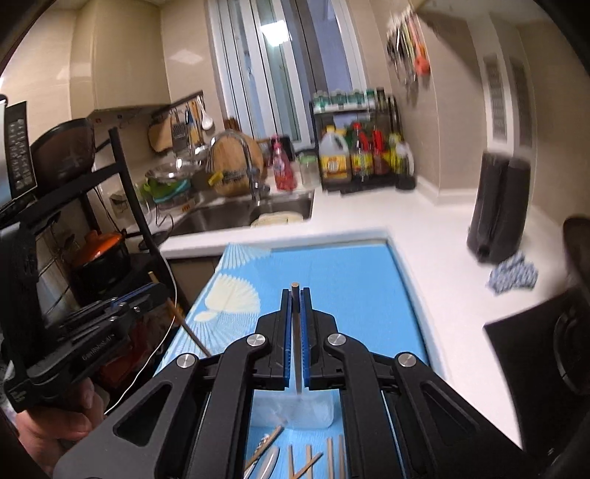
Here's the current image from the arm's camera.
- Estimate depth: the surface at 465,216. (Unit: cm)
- about 58.1 cm
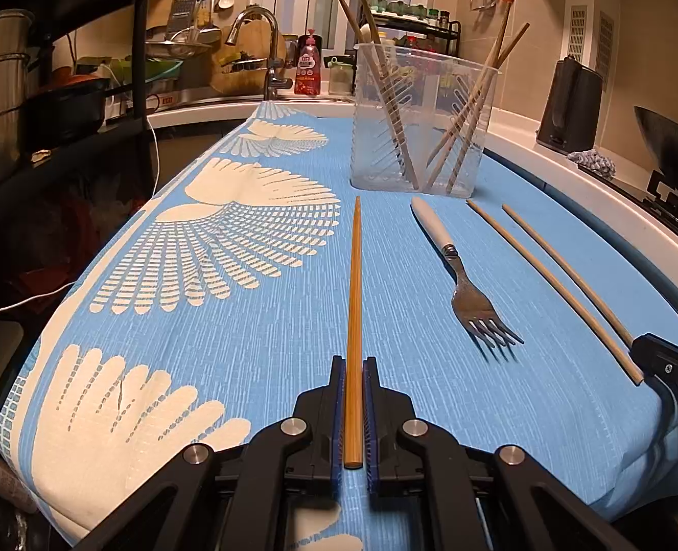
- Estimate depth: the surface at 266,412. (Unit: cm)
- about 11.0 cm
